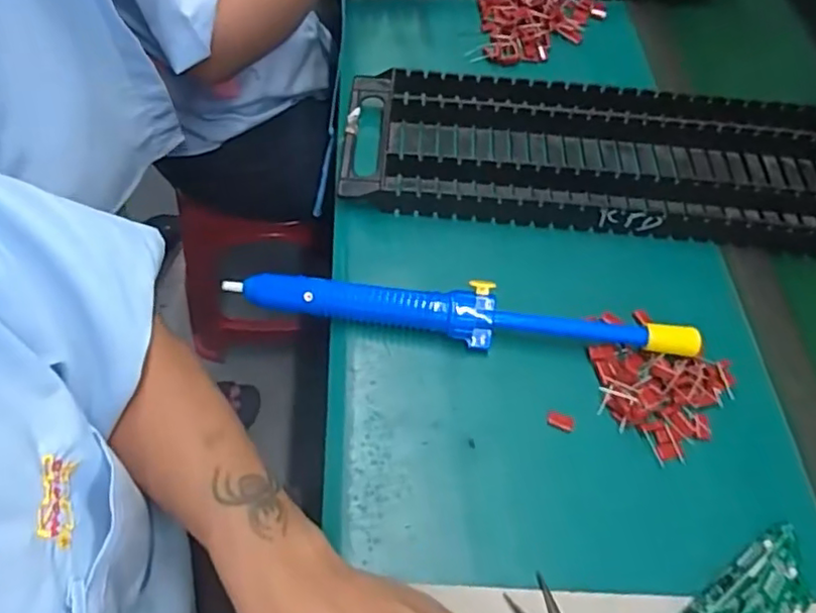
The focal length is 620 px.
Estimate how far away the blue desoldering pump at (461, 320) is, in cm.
42.6
